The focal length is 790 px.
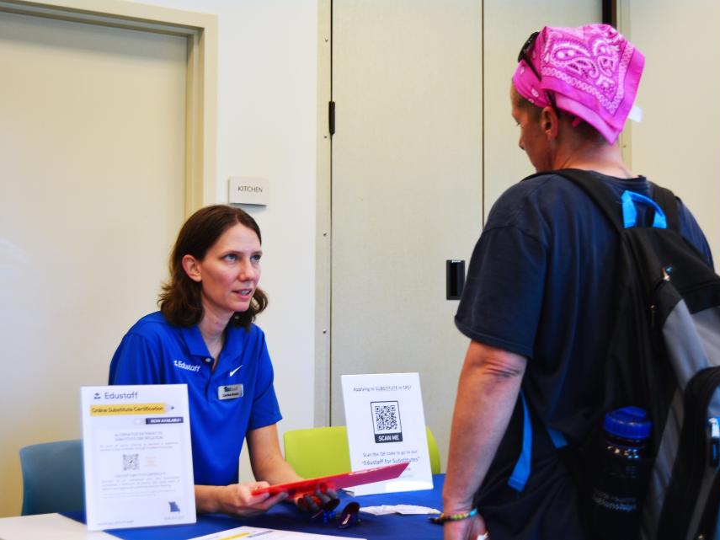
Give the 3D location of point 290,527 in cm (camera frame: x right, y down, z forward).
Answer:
(-15, 58, 176)

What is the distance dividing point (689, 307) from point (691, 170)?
3.07 metres

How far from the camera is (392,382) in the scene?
7.22ft

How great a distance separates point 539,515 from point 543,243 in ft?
1.41

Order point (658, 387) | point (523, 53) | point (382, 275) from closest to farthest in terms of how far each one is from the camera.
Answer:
point (658, 387) < point (523, 53) < point (382, 275)

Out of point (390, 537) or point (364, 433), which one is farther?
point (364, 433)

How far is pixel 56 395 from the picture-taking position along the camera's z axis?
124 inches

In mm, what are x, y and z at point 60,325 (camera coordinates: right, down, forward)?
(-1204, 223, 3158)

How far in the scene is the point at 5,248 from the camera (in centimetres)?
309

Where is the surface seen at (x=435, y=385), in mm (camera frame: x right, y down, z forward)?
(367, 559, 3833)

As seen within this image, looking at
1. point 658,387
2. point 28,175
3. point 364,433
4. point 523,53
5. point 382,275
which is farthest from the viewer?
point 382,275

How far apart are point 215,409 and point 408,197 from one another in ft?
6.18

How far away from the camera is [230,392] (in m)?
2.25

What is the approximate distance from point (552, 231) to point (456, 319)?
0.22 m

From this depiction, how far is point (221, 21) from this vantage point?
133 inches

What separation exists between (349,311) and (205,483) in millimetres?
1570

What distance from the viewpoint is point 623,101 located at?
4.58 ft

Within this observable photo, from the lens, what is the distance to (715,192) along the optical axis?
3903 mm

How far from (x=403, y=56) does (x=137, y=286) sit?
5.47 feet

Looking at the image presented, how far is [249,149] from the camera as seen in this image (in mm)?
3418

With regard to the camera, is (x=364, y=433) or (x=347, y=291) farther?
(x=347, y=291)

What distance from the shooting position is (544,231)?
1.27 meters

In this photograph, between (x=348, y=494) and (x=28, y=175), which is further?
(x=28, y=175)
